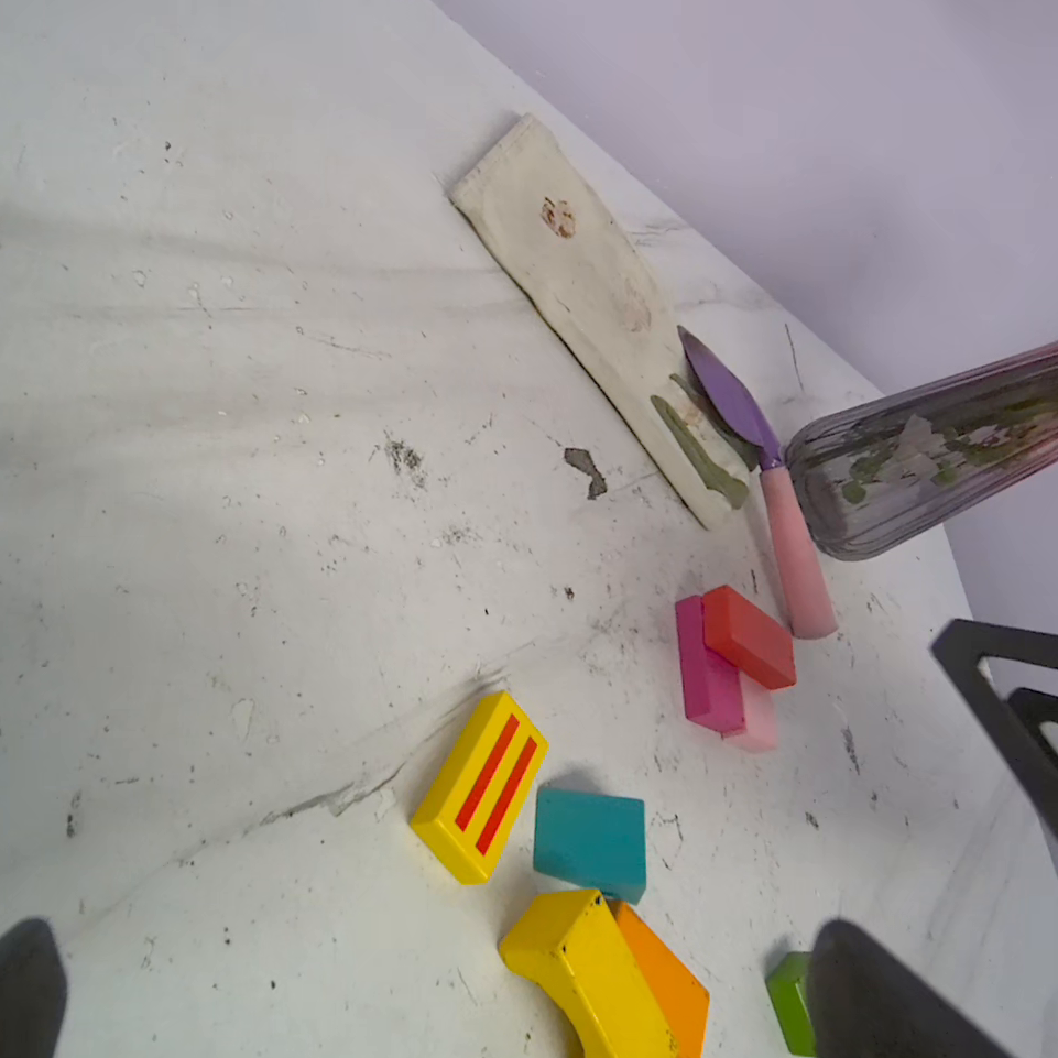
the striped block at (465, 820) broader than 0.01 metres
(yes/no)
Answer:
Yes.
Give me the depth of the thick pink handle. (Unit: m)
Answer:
Around 0.46 metres.
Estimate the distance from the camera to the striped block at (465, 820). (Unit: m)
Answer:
Around 0.25 metres.
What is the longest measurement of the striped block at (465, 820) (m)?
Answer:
Around 0.06 metres.
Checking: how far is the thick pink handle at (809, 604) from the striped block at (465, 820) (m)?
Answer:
Around 0.31 metres.
